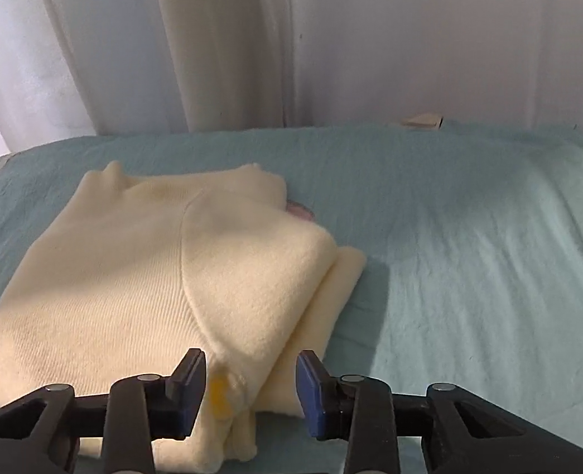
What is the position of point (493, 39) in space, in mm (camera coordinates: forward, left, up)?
(451, -267, 258)

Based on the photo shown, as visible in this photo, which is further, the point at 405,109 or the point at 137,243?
the point at 405,109

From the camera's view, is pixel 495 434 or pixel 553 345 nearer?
pixel 495 434

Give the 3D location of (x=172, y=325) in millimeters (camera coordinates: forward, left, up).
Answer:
(204, 61, -45)

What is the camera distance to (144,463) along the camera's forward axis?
57 millimetres

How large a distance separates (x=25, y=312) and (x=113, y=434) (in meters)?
0.204

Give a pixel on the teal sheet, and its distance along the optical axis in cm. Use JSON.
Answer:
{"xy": [497, 239], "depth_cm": 28.8}

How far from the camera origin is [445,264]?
0.910 ft

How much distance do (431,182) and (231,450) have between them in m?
0.278

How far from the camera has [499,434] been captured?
70 mm

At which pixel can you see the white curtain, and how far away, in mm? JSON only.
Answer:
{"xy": [412, 5], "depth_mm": 445}

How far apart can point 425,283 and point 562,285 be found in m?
0.102

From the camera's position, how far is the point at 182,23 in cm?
43.7

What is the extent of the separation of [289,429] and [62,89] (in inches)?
23.78

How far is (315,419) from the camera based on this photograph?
0.300 feet

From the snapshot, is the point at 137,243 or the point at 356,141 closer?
the point at 137,243

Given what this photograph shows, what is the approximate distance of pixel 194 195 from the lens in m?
0.320

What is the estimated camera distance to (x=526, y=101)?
1.628ft

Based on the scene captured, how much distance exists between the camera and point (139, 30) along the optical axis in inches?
19.21
